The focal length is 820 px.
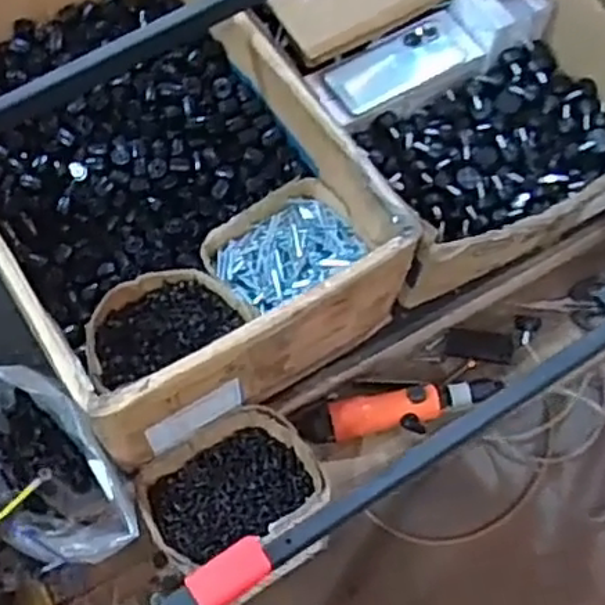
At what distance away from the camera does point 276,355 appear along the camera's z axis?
765mm

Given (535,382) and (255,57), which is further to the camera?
(255,57)

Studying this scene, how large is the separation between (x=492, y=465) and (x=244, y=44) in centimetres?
95.3

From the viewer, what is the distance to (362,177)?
791mm

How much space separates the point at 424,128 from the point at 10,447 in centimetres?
59.3

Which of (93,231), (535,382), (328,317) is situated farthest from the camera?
(93,231)

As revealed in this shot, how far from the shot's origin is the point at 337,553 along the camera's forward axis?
4.692 feet

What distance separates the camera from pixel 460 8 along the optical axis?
1000mm

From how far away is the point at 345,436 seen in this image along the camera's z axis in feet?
2.853

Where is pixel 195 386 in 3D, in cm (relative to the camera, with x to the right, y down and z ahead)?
(-9.5, 7.5, 71.2)

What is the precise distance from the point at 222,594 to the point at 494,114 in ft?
2.242

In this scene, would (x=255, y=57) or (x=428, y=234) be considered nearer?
(x=428, y=234)

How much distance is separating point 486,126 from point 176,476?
0.541m

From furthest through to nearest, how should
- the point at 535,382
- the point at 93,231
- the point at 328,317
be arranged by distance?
the point at 93,231 > the point at 328,317 > the point at 535,382

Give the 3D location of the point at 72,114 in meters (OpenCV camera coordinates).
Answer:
(-0.264, -0.215, 0.919)

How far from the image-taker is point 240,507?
784 millimetres

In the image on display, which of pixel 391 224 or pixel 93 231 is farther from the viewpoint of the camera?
pixel 93 231

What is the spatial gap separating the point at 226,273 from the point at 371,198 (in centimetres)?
17.2

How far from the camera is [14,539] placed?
0.716 m

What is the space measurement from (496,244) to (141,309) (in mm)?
357

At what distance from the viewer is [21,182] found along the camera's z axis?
0.886 metres

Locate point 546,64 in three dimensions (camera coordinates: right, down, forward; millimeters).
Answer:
(288, -284, 1013)

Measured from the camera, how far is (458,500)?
4.904 ft
